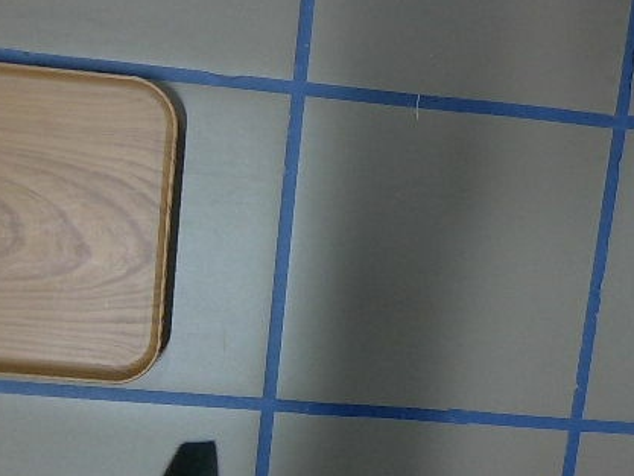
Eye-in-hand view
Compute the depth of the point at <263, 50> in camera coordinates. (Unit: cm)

50.1 centimeters

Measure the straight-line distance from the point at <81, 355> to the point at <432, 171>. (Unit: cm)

29.2 centimeters

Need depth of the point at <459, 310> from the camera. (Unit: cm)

53.3 centimeters

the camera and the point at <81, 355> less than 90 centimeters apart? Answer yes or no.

Yes

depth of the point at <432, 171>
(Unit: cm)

51.5 centimeters

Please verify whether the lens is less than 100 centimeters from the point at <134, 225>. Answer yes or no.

Yes

